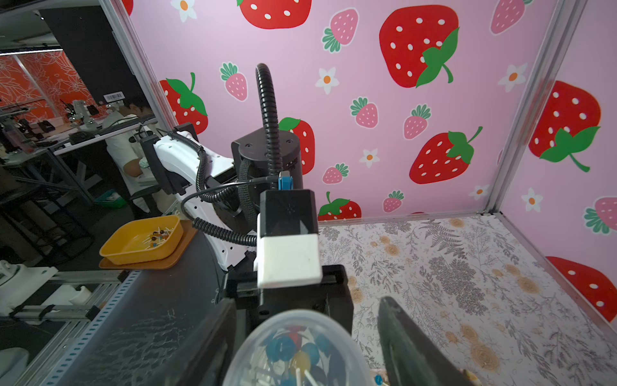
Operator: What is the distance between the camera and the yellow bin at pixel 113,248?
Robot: 0.774 m
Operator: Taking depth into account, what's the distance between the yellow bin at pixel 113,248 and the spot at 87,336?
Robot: 0.278 m
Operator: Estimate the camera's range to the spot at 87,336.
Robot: 0.581 m
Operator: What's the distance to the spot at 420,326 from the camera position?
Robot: 0.483 m
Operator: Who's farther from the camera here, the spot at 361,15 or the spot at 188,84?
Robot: the spot at 188,84
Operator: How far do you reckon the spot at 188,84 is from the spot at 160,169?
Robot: 0.355 m
